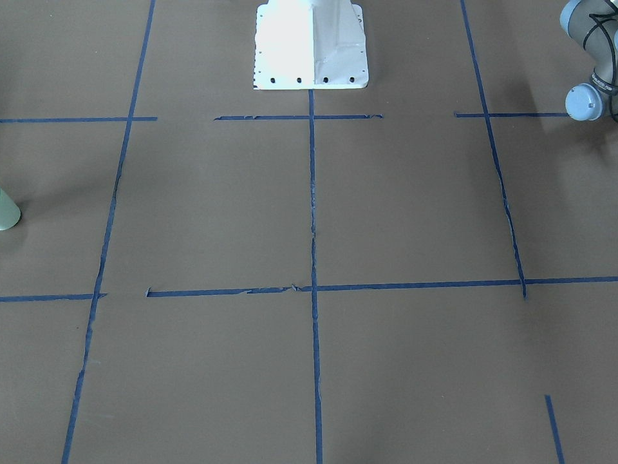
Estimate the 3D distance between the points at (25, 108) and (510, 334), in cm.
110.6
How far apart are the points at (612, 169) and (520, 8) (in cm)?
51.1
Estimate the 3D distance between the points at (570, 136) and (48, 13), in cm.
127.3
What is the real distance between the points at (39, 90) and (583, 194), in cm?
121.0
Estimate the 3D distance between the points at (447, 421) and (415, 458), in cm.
8.0
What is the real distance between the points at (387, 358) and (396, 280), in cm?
14.6
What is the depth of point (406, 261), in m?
0.86
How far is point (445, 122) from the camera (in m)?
1.01
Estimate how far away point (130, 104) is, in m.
0.99
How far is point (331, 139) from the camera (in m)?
0.98
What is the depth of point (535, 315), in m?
0.84
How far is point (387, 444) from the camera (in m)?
0.73
